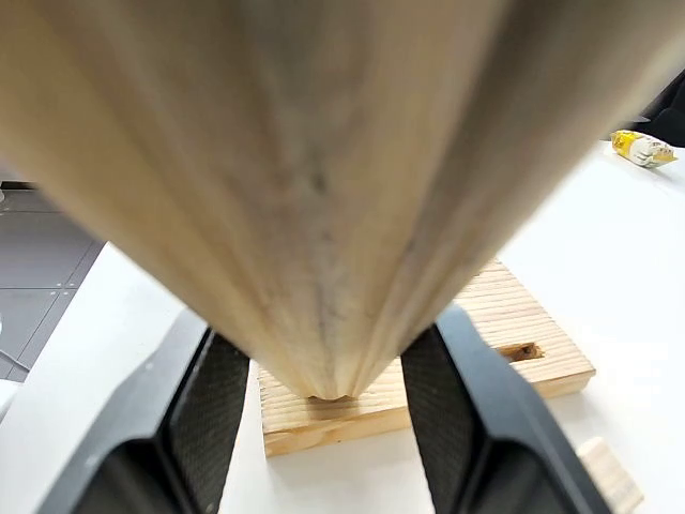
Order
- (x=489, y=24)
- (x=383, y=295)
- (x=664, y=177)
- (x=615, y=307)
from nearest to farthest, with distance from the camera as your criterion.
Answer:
1. (x=489, y=24)
2. (x=383, y=295)
3. (x=615, y=307)
4. (x=664, y=177)

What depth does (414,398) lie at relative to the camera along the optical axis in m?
0.081

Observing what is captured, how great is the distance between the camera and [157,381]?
61 mm

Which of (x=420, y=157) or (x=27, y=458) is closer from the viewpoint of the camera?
(x=420, y=157)

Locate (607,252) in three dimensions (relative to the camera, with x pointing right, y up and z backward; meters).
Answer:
(0.308, 0.026, -0.369)

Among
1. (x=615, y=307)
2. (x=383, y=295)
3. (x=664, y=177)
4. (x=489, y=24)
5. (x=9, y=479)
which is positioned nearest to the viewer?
(x=489, y=24)

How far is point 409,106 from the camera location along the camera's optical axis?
4.3 centimetres

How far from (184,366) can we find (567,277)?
1.232 feet

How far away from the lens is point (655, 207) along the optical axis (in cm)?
46.4

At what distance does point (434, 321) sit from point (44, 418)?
24.7 centimetres

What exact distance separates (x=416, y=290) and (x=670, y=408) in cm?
29.8

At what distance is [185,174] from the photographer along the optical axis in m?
0.046

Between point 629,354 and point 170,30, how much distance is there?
1.172 ft

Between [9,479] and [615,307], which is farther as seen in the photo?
[615,307]

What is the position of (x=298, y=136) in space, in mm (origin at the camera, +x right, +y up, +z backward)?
(-5, 19, -44)

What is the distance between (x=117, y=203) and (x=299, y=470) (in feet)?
0.596

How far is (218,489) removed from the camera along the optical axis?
0.239 feet

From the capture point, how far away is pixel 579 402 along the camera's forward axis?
0.757 ft

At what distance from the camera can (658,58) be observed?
0.044 m

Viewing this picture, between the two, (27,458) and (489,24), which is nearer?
(489,24)

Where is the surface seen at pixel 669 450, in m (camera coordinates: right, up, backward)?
(0.220, -0.115, -0.209)

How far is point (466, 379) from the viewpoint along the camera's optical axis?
0.061 meters
